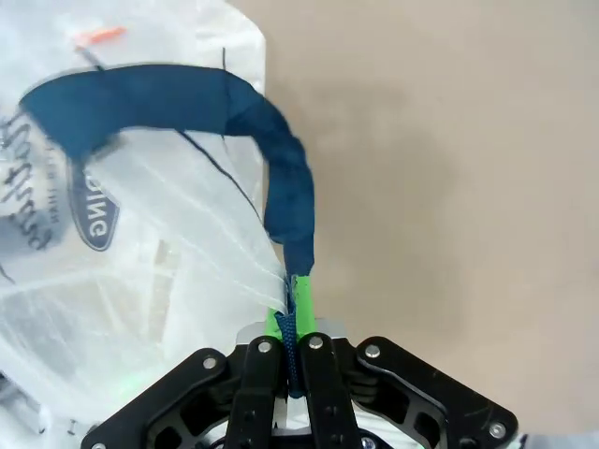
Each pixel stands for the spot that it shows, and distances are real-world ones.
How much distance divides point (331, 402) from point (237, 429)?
2.5 centimetres

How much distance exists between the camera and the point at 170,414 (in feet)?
0.263

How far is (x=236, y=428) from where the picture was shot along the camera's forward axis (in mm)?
71

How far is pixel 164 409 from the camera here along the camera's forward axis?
0.079 m

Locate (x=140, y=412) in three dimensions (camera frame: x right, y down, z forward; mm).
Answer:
(-44, 50, 77)

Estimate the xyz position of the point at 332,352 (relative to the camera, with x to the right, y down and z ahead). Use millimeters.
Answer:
(10, 37, 98)

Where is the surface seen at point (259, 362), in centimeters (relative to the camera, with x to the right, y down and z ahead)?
(-1.2, 4.0, 9.7)

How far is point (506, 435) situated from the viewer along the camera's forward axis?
0.203 ft

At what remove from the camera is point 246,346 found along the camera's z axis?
0.358 feet

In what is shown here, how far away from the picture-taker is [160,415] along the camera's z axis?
0.253 ft

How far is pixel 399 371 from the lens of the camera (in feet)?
0.298

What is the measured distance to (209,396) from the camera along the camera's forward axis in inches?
3.63

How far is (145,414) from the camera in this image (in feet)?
0.250
